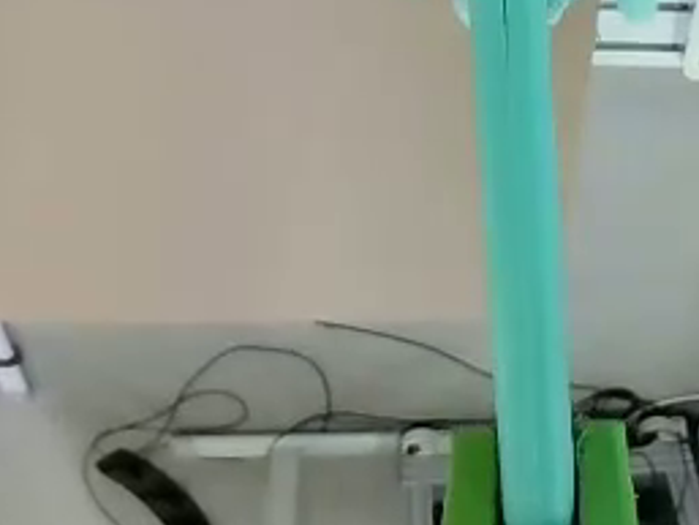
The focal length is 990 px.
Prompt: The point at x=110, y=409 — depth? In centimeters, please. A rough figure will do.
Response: Around 206 centimeters.

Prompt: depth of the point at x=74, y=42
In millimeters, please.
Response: It's roughly 444 millimeters from the lens.

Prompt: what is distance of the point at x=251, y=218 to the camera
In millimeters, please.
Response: Around 517 millimeters.

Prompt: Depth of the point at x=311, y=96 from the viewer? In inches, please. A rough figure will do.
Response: 18 inches.

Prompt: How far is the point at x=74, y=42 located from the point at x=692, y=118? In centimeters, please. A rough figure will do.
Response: 126 centimeters

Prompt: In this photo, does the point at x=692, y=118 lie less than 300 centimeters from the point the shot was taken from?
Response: yes

